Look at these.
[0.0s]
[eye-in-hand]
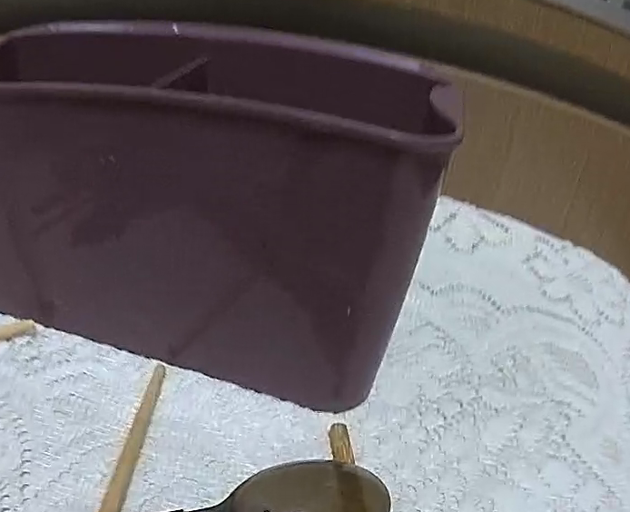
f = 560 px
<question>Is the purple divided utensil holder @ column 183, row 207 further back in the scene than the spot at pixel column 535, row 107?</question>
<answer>no</answer>
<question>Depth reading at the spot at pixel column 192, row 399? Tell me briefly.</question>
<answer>Its depth is about 18.7cm.</answer>
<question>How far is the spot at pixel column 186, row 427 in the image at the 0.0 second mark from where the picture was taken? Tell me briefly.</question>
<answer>Estimated at 17.7cm.</answer>
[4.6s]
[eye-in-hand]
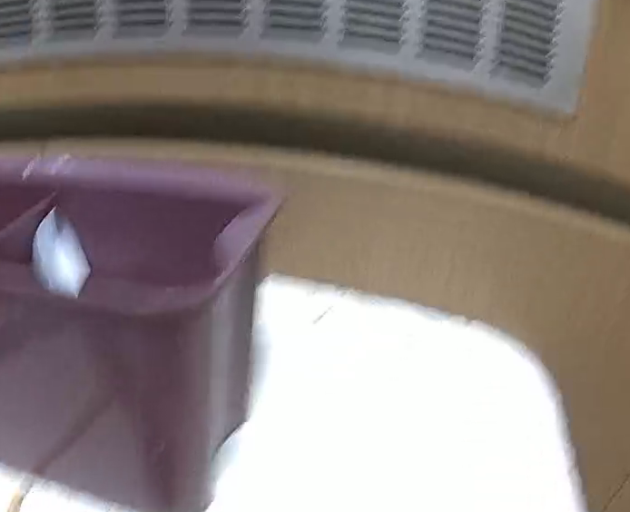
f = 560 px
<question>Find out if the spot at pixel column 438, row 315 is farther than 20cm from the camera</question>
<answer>yes</answer>
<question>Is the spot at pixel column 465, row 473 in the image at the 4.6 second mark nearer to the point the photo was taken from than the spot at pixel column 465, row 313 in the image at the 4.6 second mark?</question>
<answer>yes</answer>
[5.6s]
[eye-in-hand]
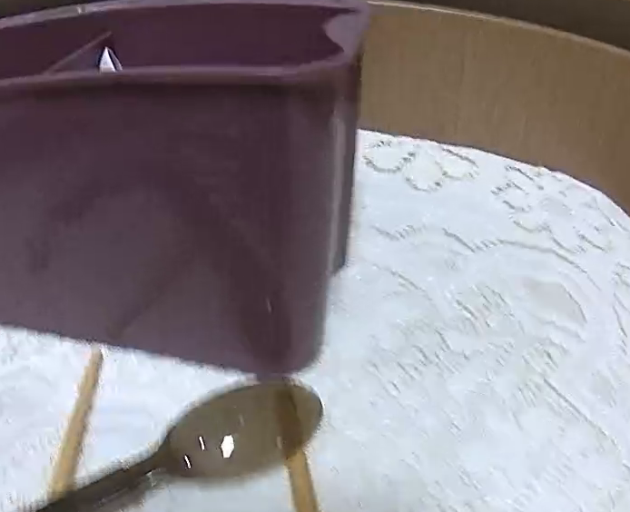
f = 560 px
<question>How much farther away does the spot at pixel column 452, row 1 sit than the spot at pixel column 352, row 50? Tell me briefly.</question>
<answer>The spot at pixel column 452, row 1 is farther by 13.2cm.</answer>
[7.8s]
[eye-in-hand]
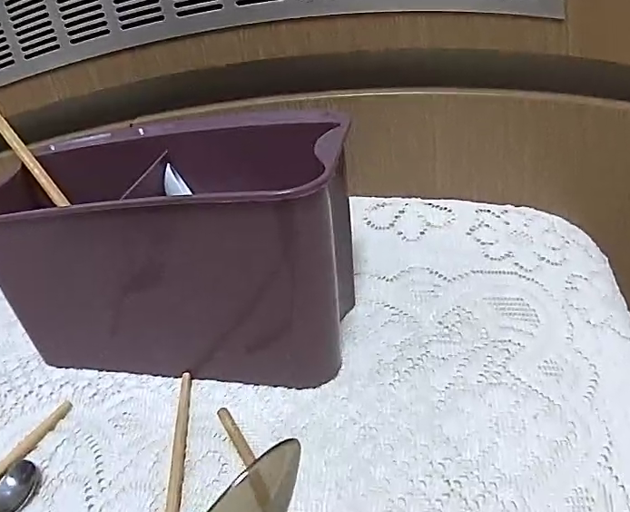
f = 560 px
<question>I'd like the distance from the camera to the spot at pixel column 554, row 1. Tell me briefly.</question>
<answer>30.0cm.</answer>
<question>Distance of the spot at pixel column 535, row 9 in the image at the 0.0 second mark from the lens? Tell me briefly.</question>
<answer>About 25.6cm from the camera.</answer>
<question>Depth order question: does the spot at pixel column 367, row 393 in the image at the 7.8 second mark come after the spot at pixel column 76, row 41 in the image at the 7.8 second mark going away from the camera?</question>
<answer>no</answer>
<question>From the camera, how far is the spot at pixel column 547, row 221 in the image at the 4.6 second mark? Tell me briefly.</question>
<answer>I'd estimate 29.3cm.</answer>
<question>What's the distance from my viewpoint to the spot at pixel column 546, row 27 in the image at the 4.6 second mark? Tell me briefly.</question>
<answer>About 25.0cm from the camera.</answer>
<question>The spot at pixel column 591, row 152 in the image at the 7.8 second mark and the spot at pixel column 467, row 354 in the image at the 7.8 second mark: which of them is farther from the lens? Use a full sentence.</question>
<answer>My answer is the spot at pixel column 591, row 152 in the image at the 7.8 second mark.</answer>
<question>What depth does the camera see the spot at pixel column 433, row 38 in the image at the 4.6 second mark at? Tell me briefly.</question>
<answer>About 25.9cm from the camera.</answer>
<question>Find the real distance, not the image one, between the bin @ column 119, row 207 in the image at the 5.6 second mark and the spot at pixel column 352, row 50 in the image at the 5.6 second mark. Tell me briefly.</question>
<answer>Somewhere around 7.5cm.</answer>
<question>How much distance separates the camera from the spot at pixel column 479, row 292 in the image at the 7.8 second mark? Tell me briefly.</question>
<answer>Close to 30.9cm.</answer>
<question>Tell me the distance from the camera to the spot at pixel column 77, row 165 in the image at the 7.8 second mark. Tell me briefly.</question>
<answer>Close to 29.9cm.</answer>
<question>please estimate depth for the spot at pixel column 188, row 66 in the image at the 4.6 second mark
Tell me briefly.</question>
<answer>Close to 27.3cm.</answer>
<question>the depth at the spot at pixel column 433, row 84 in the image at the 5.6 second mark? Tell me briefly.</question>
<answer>About 28.4cm from the camera.</answer>
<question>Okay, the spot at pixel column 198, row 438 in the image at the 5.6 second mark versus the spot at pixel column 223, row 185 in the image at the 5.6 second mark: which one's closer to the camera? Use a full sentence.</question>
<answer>The spot at pixel column 223, row 185 in the image at the 5.6 second mark is nearer.</answer>
